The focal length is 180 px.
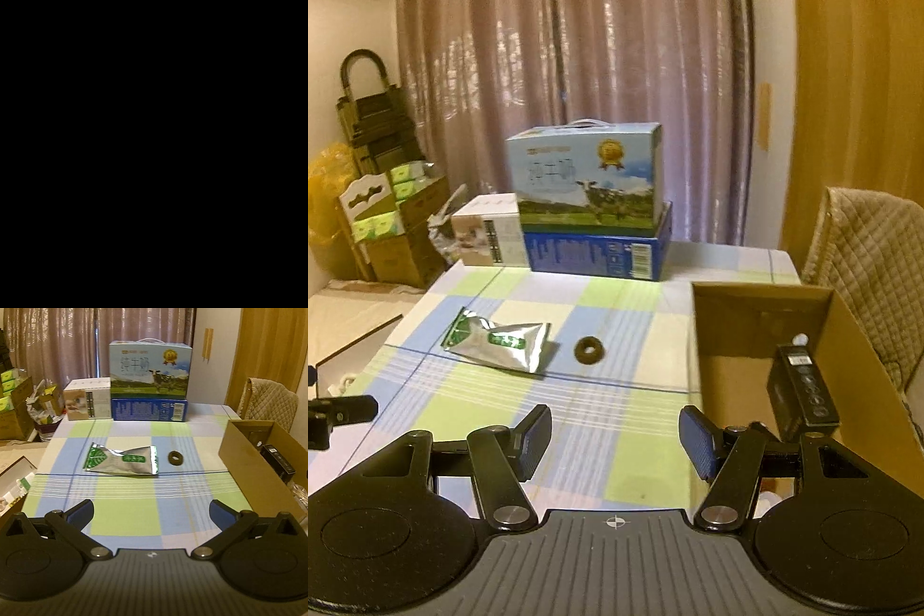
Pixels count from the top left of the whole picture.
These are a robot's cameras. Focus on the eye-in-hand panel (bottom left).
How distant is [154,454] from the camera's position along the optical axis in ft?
1.557

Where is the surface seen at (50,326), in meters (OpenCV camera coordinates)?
(-0.938, -1.222, 1.032)

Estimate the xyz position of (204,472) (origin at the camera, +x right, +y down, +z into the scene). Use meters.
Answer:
(0.145, 0.031, 0.490)

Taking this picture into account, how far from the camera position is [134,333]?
124.1 cm

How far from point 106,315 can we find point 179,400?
121.4cm

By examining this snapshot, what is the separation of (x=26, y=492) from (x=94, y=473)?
19.41 inches

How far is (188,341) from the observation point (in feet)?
4.115

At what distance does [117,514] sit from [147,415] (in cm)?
40.7

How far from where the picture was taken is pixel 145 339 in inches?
48.93

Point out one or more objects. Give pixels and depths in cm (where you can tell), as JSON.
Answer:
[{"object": "open brown cardboard box", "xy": [247, 459], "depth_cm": 40.1}, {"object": "black rectangular carton", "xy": [277, 461], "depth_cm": 41.7}, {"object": "small dark brown ring", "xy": [176, 458]}]

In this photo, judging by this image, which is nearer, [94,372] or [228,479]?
[228,479]

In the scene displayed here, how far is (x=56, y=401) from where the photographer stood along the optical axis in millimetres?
1035

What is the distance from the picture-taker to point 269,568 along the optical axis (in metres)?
0.044

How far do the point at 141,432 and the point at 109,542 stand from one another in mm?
396

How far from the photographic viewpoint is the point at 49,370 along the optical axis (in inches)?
52.72

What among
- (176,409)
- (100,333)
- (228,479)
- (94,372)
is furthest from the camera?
(94,372)

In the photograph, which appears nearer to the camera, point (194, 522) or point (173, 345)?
point (194, 522)

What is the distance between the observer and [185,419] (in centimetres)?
67.4
